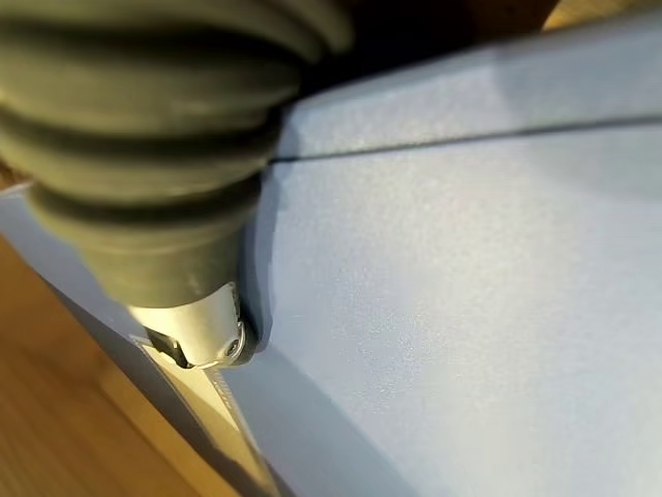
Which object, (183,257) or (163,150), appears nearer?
(163,150)

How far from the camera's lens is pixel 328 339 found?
0.099 meters

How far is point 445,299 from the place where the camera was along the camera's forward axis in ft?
0.223

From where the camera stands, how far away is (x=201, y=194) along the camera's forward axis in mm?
62

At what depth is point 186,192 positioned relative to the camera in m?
0.060

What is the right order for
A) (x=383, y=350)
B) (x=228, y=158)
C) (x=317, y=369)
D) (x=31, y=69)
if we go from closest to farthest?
(x=31, y=69) < (x=228, y=158) < (x=383, y=350) < (x=317, y=369)

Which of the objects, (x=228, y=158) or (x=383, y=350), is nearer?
(x=228, y=158)

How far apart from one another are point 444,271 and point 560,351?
0.084ft

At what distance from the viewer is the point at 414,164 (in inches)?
2.38

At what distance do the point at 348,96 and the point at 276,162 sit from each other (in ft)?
0.071

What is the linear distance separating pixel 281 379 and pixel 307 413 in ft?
0.066

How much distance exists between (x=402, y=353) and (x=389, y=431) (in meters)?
0.043

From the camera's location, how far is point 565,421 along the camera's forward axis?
0.236 feet

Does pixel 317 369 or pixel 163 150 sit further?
pixel 317 369

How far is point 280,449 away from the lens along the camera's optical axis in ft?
0.573

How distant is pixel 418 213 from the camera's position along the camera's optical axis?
0.210 ft

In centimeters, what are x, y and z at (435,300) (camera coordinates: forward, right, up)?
(7.0, 2.6, -0.8)

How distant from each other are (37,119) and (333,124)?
5.2 centimetres

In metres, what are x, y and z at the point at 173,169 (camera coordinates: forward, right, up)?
(0.058, -0.025, 0.017)

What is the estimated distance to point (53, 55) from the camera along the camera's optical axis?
37mm

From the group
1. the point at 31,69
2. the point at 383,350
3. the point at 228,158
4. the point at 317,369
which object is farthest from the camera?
the point at 317,369

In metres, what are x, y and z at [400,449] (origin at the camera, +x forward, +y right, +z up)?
(0.115, 0.030, -0.065)
